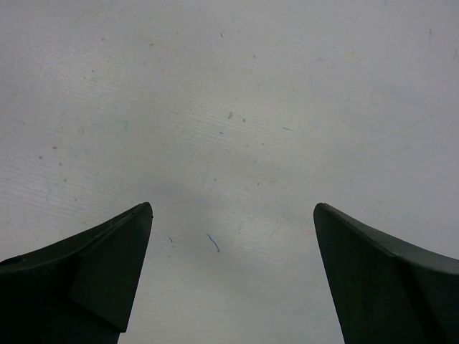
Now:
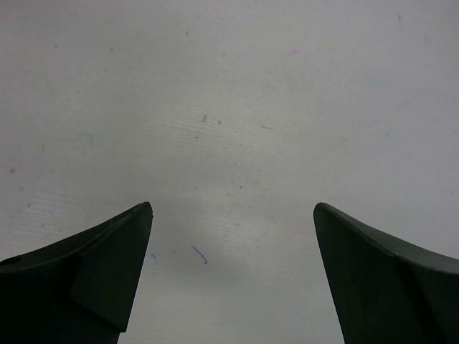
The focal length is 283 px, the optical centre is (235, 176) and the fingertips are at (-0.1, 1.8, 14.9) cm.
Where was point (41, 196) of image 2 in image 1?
[77, 173]
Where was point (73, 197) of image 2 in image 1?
[104, 177]
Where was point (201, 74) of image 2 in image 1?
[231, 74]
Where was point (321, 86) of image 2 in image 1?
[345, 94]
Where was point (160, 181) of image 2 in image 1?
[183, 170]
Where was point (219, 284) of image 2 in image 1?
[228, 274]
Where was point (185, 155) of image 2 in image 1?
[209, 149]
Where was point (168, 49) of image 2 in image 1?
[203, 48]
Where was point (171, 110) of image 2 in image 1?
[200, 105]
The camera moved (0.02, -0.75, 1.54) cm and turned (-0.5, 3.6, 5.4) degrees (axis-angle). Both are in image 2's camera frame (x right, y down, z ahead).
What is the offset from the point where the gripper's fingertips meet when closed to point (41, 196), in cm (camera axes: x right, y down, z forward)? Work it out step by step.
Same point in image 1: (77, 173)
Lens distortion: small
Corrected for the turn = (77, 173) rotated by (0.5, -3.6, -5.4) degrees = (53, 187)
Disparity in x = 53 - 41 = 12 px
Pixels from centre = 53 - 235 = -182 px
Depth = (focal length * move right - pixels from centre * move ahead) / disparity = (283 * 0.02 - (-182) * 1.54) / 12 = (5.66 - (-280.28)) / 12 = 285.94 / 12 = 23.8 cm
Right of the camera: about -16.5 cm
Down from the camera: about 1.7 cm
Offset = (right, down, depth) - fingertips = (-16.5, 1.7, 23.8) - (-0.1, 1.8, 14.9) = (-16.4, -0.1, 8.9) cm
Between the fingers? no
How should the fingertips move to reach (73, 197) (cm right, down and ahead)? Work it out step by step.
Same point in image 1: (104, 177)
Lens distortion: small
Corrected for the turn = (104, 177) rotated by (0.5, -3.6, -5.4) degrees = (82, 188)
Disparity in x = 82 - 73 = 9 px, too small to triangulate
Depth: about 24.9 cm
Right of the camera: about -14.4 cm
Down from the camera: about 1.9 cm
Offset = (right, down, depth) - fingertips = (-14.4, 1.9, 24.9) - (-0.1, 1.8, 14.9) = (-14.3, 0.1, 10.0) cm
Between the fingers? no
